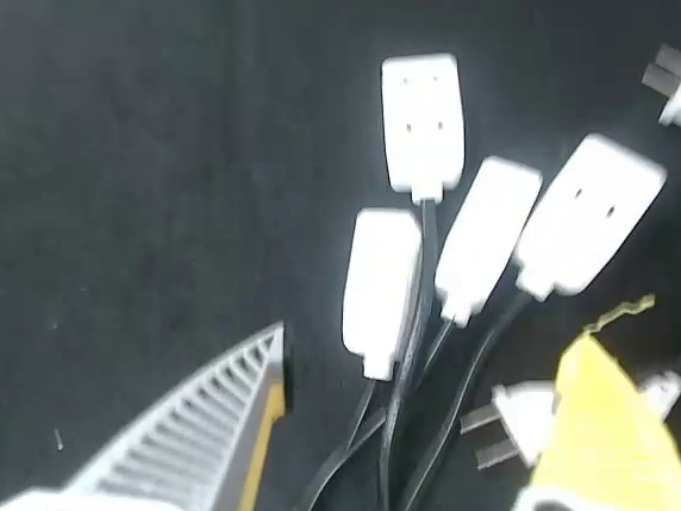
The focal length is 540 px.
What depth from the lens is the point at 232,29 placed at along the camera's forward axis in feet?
0.803

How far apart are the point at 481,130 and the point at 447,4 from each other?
0.197 ft

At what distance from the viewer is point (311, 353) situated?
0.687 ft

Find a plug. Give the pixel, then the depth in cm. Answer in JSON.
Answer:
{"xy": [507, 418], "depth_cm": 19.1}

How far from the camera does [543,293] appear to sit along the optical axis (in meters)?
0.198

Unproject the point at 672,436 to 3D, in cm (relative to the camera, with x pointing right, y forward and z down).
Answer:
(11.2, 18.9, 6.1)

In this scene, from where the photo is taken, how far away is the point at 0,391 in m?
0.223

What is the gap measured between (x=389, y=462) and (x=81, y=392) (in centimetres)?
12.7

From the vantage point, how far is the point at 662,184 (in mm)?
208

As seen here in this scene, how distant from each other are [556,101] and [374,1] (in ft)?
0.293

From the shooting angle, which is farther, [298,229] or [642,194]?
[298,229]

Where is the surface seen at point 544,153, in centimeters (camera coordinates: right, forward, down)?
(7.9, 21.5, -4.0)

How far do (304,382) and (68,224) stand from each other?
0.126 meters

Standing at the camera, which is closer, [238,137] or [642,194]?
[642,194]

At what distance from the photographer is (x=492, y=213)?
0.187 metres

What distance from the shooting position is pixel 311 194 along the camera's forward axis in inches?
8.79

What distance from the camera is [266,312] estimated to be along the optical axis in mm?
215
